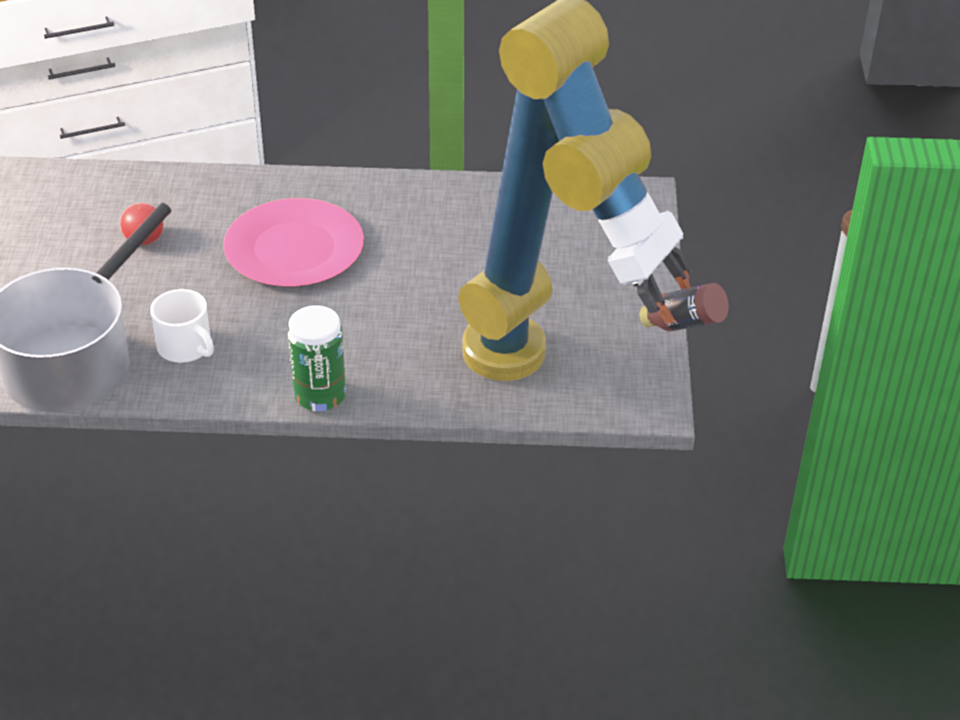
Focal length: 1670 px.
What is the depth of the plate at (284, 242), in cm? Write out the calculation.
True size ≈ 22.8 cm
Edges: (224, 242), (362, 242)
Apparent size = 362 - 224 = 138 px
Depth = focal length * true size / apparent size = 1670 * 22.8 / 138 = 275.9 cm
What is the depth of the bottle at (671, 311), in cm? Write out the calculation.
True size ≈ 12.7 cm
Edges: (640, 318), (727, 300)
Apparent size = sqrt((727 - 640)^2 + (318 - 300)^2) = 89 px
Depth = focal length * true size / apparent size = 1670 * 12.7 / 89 = 238.3 cm
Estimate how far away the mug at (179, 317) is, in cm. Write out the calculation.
True size ≈ 11.4 cm
Edges: (175, 290), (187, 361)
Apparent size = sqrt((187 - 175)^2 + (361 - 290)^2) = 72 px
Depth = focal length * true size / apparent size = 1670 * 11.4 / 72 = 264.4 cm
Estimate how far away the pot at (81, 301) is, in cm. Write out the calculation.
True size ≈ 17.1 cm
Edges: (11, 282), (121, 312)
Apparent size = sqrt((121 - 11)^2 + (312 - 282)^2) = 114 px
Depth = focal length * true size / apparent size = 1670 * 17.1 / 114 = 250.5 cm
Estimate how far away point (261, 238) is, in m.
2.79
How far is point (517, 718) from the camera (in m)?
2.95
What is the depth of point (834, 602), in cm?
315.1
